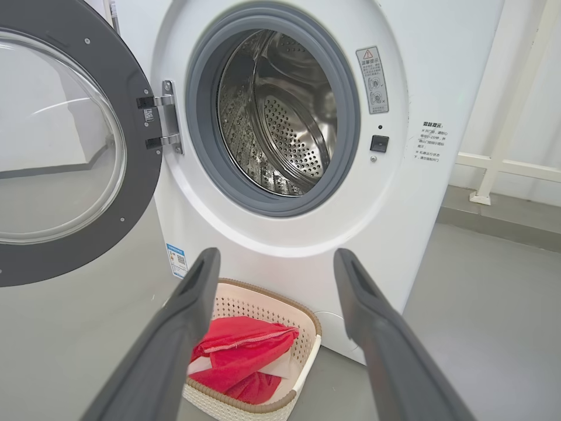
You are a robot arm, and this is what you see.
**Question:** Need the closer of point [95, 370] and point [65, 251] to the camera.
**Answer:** point [65, 251]

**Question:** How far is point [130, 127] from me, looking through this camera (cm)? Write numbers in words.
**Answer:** fifty-three centimetres

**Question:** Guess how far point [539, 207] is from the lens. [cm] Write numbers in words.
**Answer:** one hundred nineteen centimetres

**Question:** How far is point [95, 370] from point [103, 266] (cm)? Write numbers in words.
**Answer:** forty centimetres

